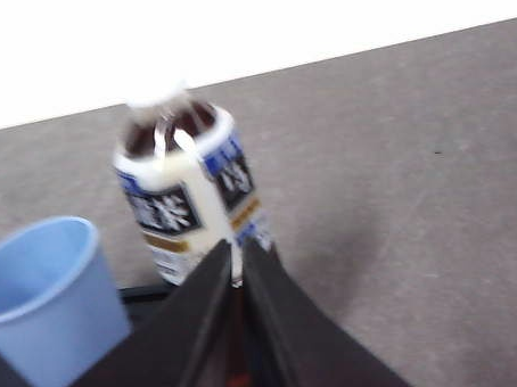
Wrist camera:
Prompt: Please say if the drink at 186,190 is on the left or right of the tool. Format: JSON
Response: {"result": "left"}

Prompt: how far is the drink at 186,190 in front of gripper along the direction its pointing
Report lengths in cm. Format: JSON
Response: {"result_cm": 9.8}

